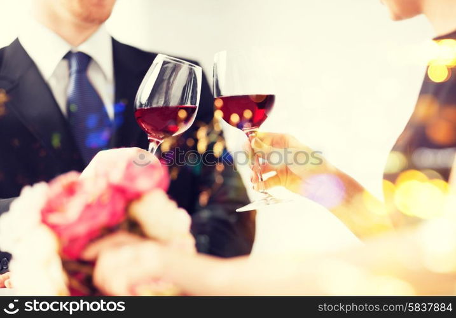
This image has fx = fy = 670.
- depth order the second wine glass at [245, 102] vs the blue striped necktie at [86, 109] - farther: The blue striped necktie.
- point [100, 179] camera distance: 0.9 meters.
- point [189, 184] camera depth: 1.3 meters.
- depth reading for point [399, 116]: 1.3 meters.
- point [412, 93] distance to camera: 1.3 meters.
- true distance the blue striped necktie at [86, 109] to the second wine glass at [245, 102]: 0.4 meters.
